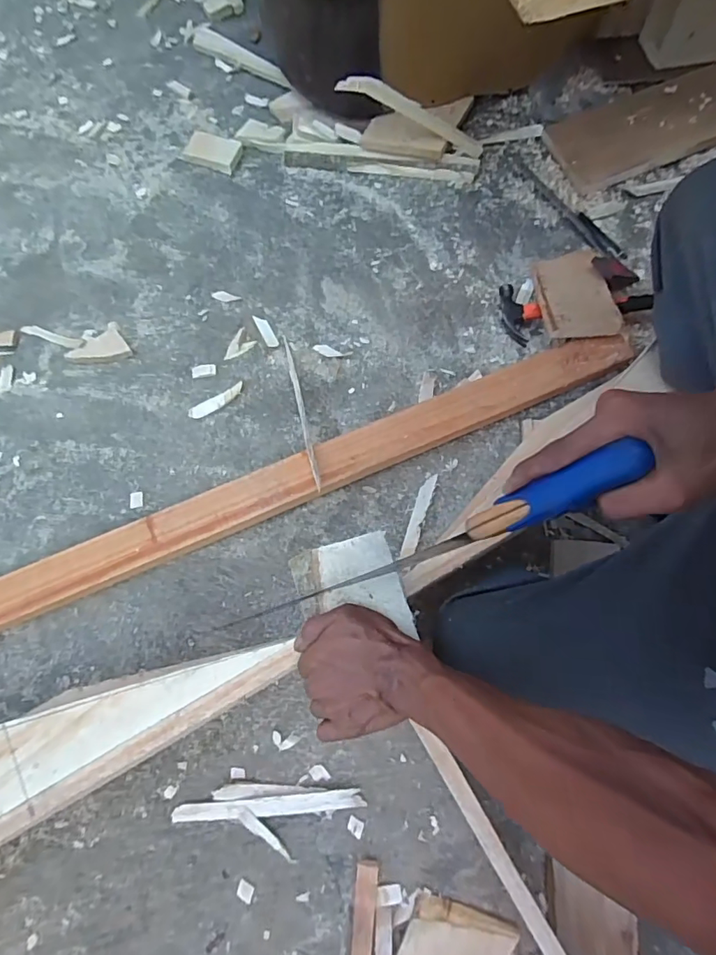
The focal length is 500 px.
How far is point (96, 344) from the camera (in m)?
0.777
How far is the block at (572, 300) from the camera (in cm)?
74.7
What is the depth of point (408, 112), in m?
0.829
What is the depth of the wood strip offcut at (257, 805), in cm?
58.7
